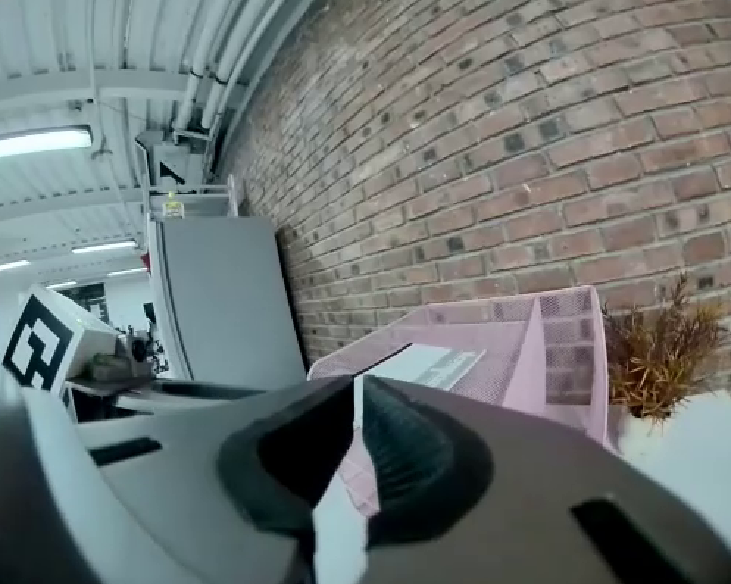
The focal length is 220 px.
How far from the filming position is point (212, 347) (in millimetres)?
740

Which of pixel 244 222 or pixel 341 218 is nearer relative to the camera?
pixel 341 218

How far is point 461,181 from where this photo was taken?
1.460 ft

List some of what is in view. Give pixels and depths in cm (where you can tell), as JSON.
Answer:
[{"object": "notebook", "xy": [434, 368], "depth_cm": 28.4}, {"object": "organizer", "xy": [565, 352]}]

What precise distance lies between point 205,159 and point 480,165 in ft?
7.332

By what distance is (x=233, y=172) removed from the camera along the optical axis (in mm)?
1463

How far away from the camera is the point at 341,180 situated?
0.691 m

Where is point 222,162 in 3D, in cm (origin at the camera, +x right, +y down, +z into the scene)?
(-135.3, -120.1, 166.1)

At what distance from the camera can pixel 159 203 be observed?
97.9cm

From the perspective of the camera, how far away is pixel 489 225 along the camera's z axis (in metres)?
0.432

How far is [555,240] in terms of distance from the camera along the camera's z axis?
13.69 inches

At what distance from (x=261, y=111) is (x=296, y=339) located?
1332mm

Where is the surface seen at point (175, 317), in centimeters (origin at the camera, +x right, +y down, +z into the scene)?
(-68.1, 10.4, 65.3)

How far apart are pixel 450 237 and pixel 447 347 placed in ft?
0.911

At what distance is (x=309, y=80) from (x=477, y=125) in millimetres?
777

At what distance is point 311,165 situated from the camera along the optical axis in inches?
30.91

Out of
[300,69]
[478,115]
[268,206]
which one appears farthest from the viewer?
[268,206]

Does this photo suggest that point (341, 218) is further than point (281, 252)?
No
